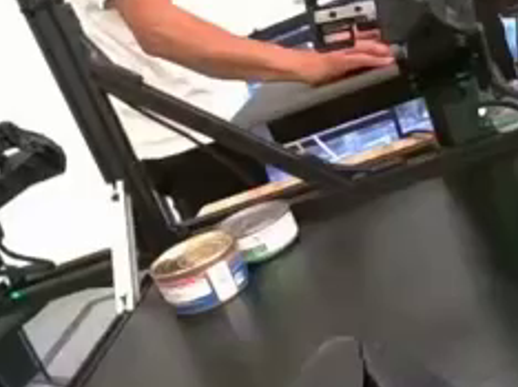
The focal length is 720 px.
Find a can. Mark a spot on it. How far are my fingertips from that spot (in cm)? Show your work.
Where the fingertips would meet: at (367, 367), depth ≈ 10.9 cm
Can: at (198, 273), depth ≈ 63.4 cm
Forward = object depth − fingertip depth = 63.4 − 10.9 = 52.5 cm
Right of the fingertips ≈ -9.8 cm
Down from the fingertips ≈ 0.6 cm
Total distance = √(forward² + right² + down²) = √(52.5² + (-9.8)² + 0.6²) = 53.4 cm
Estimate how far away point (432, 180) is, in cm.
73.8
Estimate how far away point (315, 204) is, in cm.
79.8
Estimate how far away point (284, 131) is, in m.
1.13
